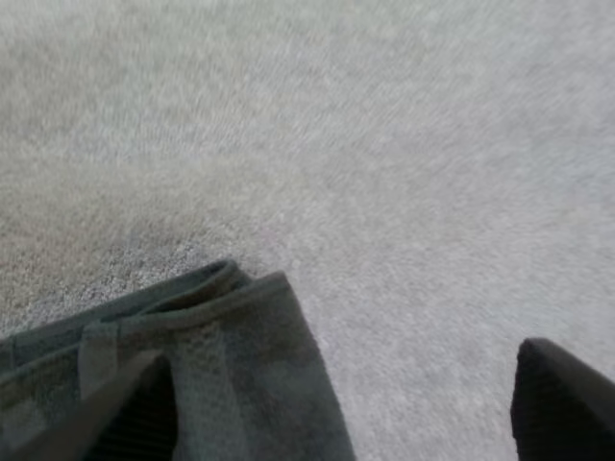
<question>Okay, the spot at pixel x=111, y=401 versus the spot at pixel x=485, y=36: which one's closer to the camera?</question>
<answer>The spot at pixel x=111, y=401 is closer.</answer>
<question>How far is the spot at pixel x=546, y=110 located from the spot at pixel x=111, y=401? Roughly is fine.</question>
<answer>I'd say 0.33 metres.</answer>
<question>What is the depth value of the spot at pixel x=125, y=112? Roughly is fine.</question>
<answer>0.32 metres from the camera.</answer>
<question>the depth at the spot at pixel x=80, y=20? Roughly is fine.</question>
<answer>Somewhere near 0.32 metres.</answer>
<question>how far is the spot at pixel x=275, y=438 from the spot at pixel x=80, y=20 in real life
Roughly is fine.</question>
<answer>I'd say 0.24 metres.</answer>
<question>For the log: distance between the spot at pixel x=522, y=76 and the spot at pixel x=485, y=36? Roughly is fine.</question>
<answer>It comes to 0.03 metres.</answer>
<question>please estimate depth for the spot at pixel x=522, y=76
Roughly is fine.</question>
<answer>0.35 metres.</answer>
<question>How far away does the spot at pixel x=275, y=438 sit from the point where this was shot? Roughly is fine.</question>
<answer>Estimated at 0.27 metres.</answer>
